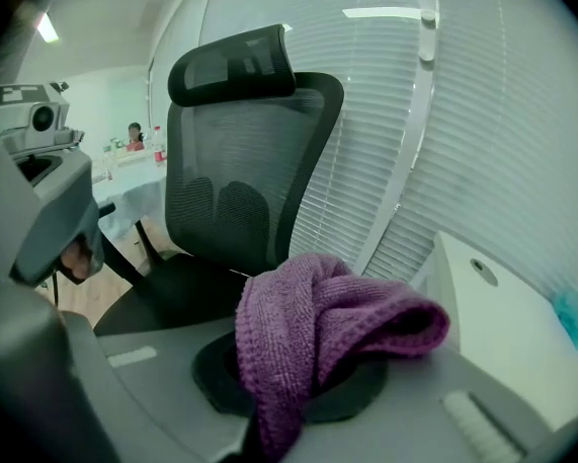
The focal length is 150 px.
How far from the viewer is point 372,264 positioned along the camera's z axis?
40.5 centimetres

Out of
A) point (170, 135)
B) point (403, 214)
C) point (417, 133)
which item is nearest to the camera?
point (417, 133)

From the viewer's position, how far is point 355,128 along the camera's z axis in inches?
11.98

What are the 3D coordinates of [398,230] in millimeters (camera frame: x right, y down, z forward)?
(273, -3, 331)

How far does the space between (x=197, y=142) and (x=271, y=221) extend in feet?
1.010

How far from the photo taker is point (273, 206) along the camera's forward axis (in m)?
0.348

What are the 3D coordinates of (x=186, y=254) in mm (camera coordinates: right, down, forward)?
(-383, 87, 514)

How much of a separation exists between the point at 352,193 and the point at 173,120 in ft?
1.947

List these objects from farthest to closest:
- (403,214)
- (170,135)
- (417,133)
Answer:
1. (170,135)
2. (403,214)
3. (417,133)

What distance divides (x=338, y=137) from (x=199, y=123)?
0.377m

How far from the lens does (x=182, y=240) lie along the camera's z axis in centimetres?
44.8

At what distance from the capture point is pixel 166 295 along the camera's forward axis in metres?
0.362

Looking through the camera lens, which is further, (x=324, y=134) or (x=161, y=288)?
(x=161, y=288)

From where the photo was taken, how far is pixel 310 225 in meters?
0.517

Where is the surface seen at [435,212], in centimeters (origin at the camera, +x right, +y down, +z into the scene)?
(33.0, -4.4, 26.0)

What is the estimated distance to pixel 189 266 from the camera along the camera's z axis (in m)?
0.466

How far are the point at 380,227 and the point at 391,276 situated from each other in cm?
15.5

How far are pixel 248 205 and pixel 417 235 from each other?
1.384 feet

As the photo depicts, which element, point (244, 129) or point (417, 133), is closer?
point (417, 133)

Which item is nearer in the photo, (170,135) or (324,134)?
(324,134)

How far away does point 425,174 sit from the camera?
9.85 inches

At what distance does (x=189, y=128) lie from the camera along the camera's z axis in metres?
0.352

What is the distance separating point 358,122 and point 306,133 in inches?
5.53
